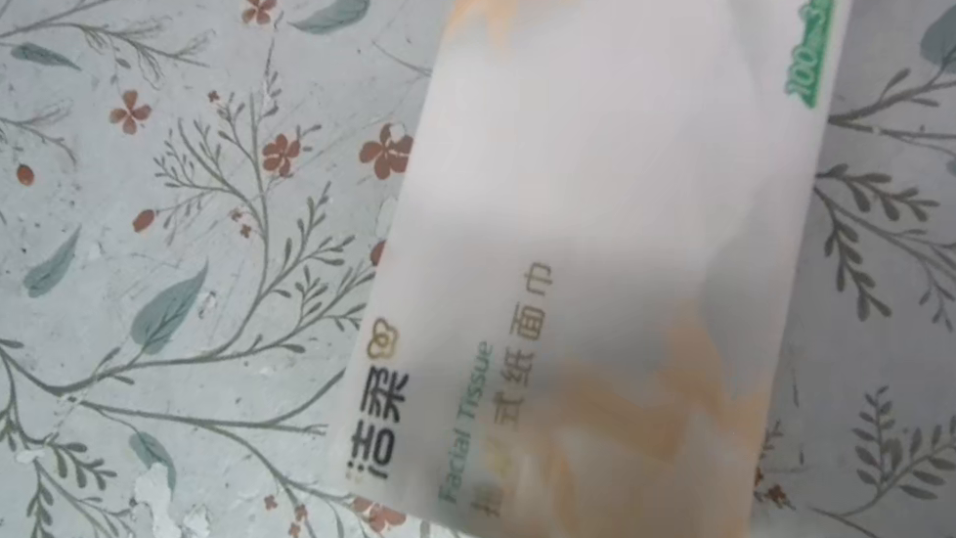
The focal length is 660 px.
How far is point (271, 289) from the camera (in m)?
0.208
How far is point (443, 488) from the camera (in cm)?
13.2
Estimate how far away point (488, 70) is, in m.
0.144
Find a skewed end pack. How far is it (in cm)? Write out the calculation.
Location: (553, 392)
Endpoints: (395, 214), (789, 290)
Apparent size = sqrt((789 - 395)^2 + (290 - 214)^2) = 401 px
Real size: about 8.3 cm
Distance = focal length * real size / apparent size = 660 * 8.3 / 401 = 13.7 cm
